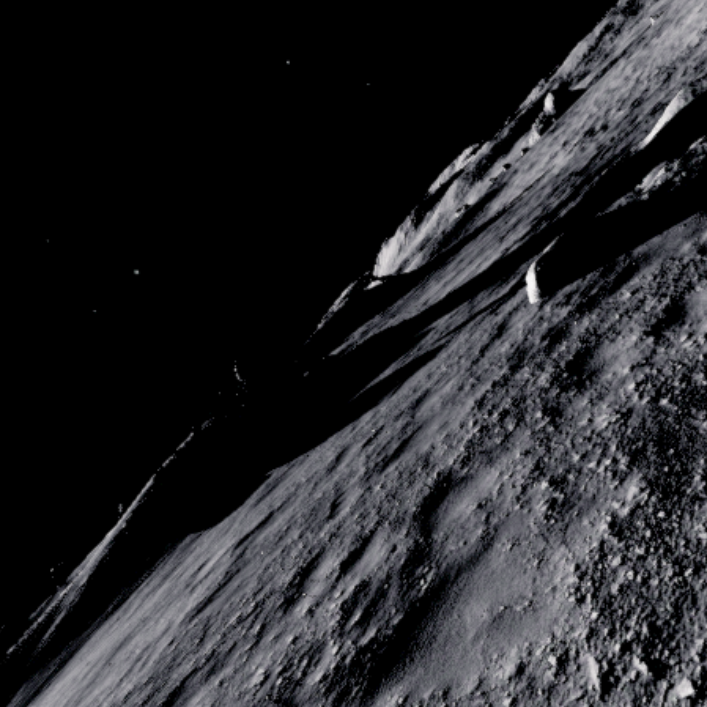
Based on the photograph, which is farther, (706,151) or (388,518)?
(706,151)

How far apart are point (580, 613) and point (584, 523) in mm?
724

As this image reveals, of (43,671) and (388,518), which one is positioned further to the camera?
(43,671)

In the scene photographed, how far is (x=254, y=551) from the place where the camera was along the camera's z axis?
29.3 ft

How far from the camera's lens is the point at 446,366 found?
1022 centimetres

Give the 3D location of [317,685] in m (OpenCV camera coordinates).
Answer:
(-0.29, 2.74, 4.03)

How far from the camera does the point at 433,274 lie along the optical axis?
40.6 metres

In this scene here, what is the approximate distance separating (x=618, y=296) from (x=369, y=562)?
4.63 meters

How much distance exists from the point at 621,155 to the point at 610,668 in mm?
22275

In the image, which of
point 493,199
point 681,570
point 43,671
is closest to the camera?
point 681,570

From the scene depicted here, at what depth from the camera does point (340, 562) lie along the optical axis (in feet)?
18.9

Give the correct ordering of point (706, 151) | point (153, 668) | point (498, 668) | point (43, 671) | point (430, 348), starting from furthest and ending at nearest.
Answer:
point (43, 671), point (430, 348), point (706, 151), point (153, 668), point (498, 668)

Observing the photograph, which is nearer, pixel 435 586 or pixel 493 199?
pixel 435 586

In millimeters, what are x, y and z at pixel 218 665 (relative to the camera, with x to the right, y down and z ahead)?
(-1596, 3712, 5876)

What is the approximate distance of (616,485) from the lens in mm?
3413

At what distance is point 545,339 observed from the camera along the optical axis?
7.18m

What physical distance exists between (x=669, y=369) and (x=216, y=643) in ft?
20.6

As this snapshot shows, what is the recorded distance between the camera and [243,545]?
9.89 metres

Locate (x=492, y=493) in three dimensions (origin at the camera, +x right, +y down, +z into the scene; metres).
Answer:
(1.29, 1.30, 4.55)

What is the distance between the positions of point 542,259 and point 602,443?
5950mm

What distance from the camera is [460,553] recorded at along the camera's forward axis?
162 inches

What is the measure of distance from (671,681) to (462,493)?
2.92 meters

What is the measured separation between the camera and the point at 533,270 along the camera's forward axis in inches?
359
